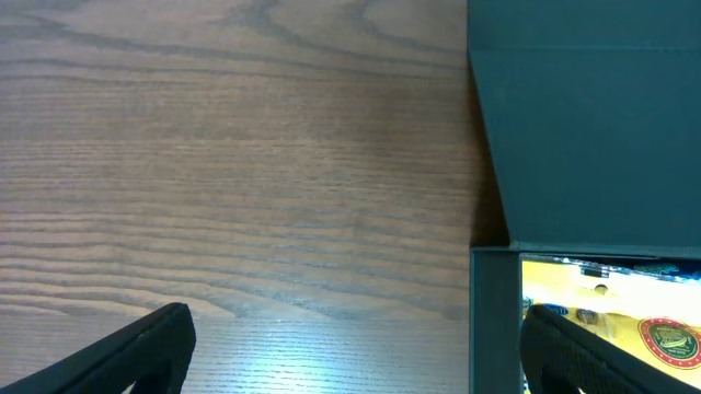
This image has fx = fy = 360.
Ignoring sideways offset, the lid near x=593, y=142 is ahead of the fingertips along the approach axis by 15.6cm.
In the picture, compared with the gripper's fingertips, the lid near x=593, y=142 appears higher.
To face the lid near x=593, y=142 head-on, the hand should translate 16.0cm right and 0.2cm up.
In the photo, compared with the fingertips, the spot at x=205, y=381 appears lower.
